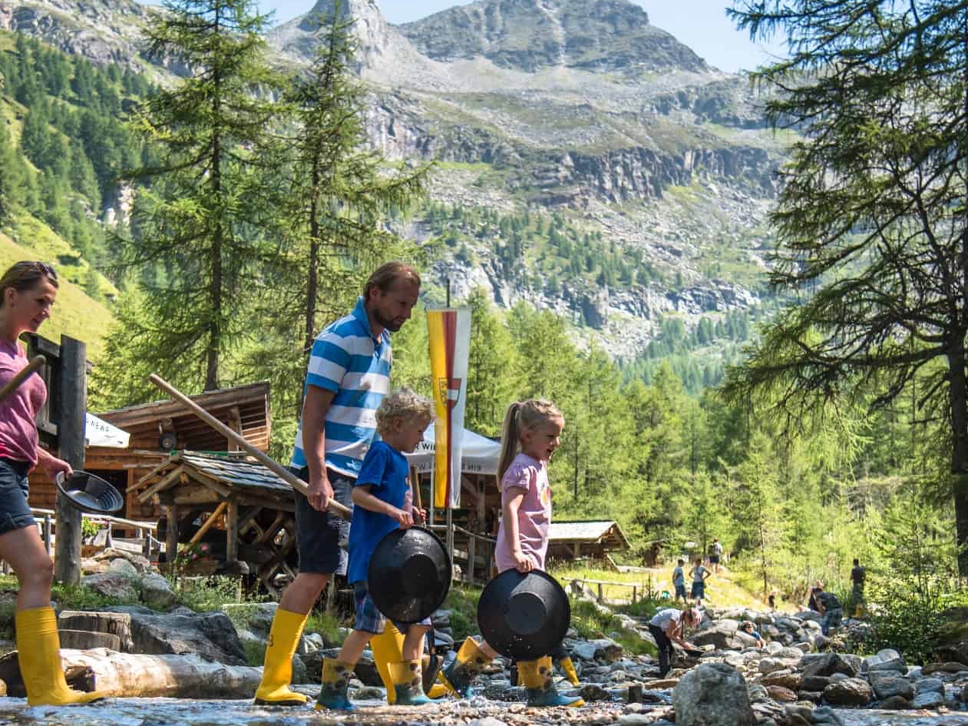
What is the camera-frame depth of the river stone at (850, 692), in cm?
805.5
